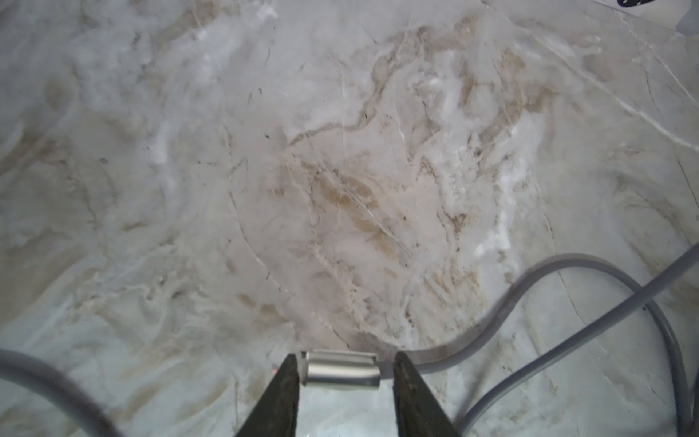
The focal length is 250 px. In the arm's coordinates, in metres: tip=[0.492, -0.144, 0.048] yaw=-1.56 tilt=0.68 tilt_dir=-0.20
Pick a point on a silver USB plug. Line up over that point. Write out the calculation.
Silver USB plug: at (342, 372)
Where the gripper would land: (345, 366)
Offset right in the image ≈ -0.002 m
Offset up in the image ≈ 0.000 m
Image right, in the arm's axes = (cos(yaw), sin(yaw)) = (cos(-1.56), sin(-1.56)) = (0.011, -1.000)
Image up, in the arm's axes = (-sin(yaw), cos(yaw)) = (1.000, 0.011)
Move = offset right × image right + offset up × image up = -0.002 × (0.011, -1.000) + 0.000 × (1.000, 0.011) = (0.000, 0.002) m
New position = tip + move = (0.492, -0.144) + (0.000, 0.002) = (0.492, -0.142) m
Length of the move = √(0.000² + 0.002²) = 0.002 m
Lined up to begin with (within 0.02 m)? 0.002 < 0.02, so yes
